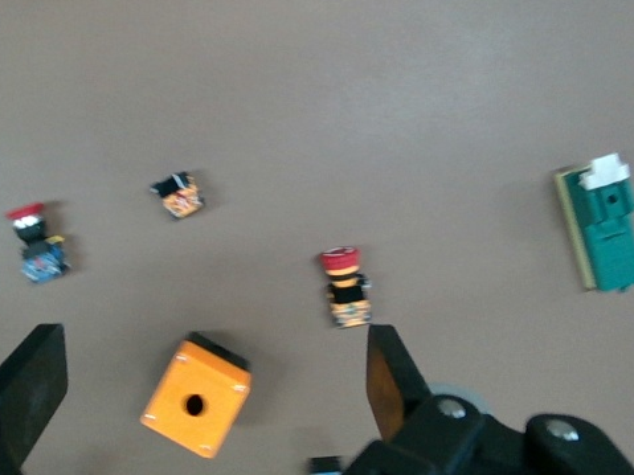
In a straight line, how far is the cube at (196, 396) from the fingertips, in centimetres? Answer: 35.8 cm.
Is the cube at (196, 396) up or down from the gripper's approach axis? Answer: Down.
